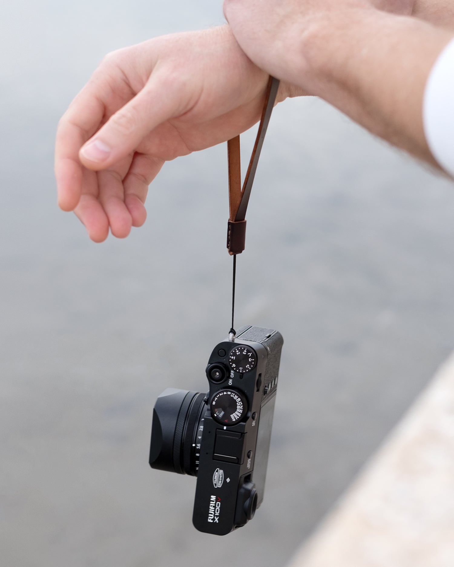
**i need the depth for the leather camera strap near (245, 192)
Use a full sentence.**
The picture puts the leather camera strap near (245, 192) at a depth of 459 mm.

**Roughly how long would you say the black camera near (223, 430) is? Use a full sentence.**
From one end to the other, the black camera near (223, 430) is roughly 126 mm.

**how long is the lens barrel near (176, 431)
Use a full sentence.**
The actual length of the lens barrel near (176, 431) is close to 51 mm.

